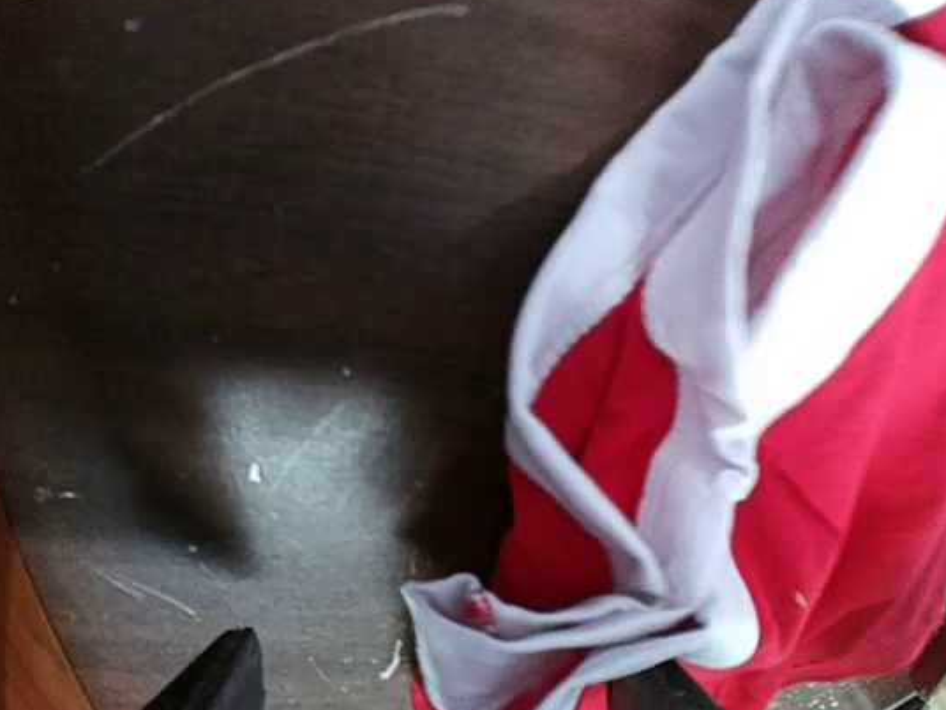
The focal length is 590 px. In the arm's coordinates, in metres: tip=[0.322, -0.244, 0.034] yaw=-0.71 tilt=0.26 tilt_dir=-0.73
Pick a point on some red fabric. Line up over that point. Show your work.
Red fabric: at (906, 421)
Where the gripper would land: (436, 662)
Gap right in the image ≈ 0.111 m
Gap up in the image ≈ 0.028 m
Image right, in the arm's axes = (cos(yaw), sin(yaw)) = (cos(-0.71), sin(-0.71)) = (0.758, -0.652)
Image up, in the arm's axes = (-sin(yaw), cos(yaw)) = (0.652, 0.758)
Move = gap right × image right + gap up × image up = 0.111 × (0.758, -0.652) + 0.028 × (0.652, 0.758) = (0.102, -0.051) m
Target = tip + move = (0.322, -0.244) + (0.102, -0.051) = (0.424, -0.295) m
Length of the move = √(0.102² + (-0.051)²) = 0.114 m
Lined up before the move (within 0.02 m)? 0.114 ≥ 0.02, so no
